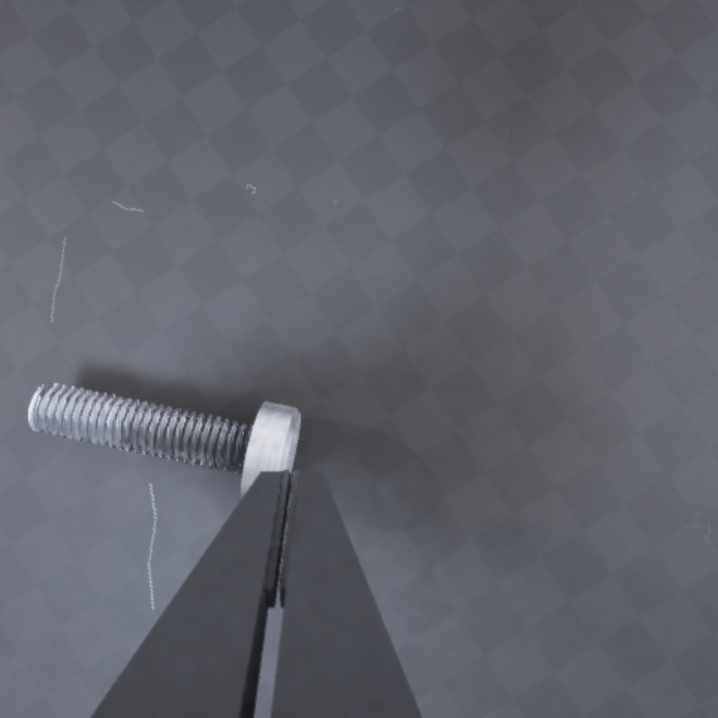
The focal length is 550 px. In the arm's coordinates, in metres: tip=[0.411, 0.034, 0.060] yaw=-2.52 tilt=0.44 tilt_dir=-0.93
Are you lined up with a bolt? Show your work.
Bolt: pixel (169, 430)
Going straight down, the gripper lands at: (303, 457)
Offset right in the image ≈ -0.029 m
Offset up in the image ≈ 0.008 m
Image right, in the arm's axes = (cos(yaw), sin(yaw)) = (cos(-2.52), sin(-2.52)) = (-0.813, -0.582)
Image up, in the arm's axes = (-sin(yaw), cos(yaw)) = (0.582, -0.813)
Move = offset right × image right + offset up × image up = -0.029 × (-0.813, -0.582) + 0.008 × (0.582, -0.813) = (0.028, 0.010) m
Target = tip + move = (0.411, 0.034) + (0.028, 0.010) = (0.439, 0.044) m
Length of the move = √(0.028² + 0.010²) = 0.030 m
Lined up (within 0.02 m)? 0.030 ≥ 0.02, so no
